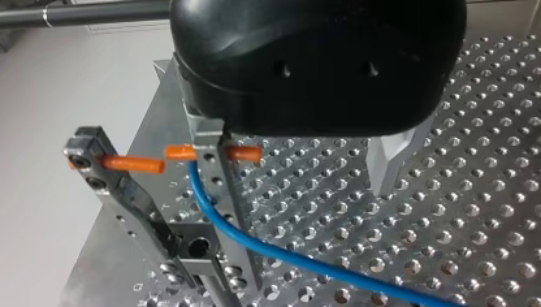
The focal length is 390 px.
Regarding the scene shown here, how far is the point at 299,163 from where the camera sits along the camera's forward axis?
289 mm

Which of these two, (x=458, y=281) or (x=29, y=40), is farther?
(x=29, y=40)

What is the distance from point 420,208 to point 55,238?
1164mm

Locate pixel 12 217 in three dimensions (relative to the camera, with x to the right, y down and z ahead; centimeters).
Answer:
(-78.8, 19.7, 121.2)

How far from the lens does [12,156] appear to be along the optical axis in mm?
1400

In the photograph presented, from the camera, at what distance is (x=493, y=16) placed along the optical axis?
389 mm

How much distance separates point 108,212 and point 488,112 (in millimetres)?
292

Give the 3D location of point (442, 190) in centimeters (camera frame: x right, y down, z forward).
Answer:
(11.3, 2.4, 25.8)

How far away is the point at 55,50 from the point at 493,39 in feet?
6.362

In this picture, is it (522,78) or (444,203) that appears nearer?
(444,203)

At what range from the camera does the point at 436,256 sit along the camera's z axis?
229 millimetres

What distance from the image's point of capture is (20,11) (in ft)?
1.972

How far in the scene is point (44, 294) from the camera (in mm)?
1030

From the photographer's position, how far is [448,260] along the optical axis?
22.7 centimetres

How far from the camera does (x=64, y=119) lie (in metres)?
1.501

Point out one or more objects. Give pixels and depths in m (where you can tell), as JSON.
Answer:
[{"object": "cable", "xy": [267, 246]}, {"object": "black clip post", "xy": [90, 158], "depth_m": 0.082}]

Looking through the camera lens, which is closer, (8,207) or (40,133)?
(8,207)

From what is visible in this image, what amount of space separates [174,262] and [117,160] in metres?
0.040
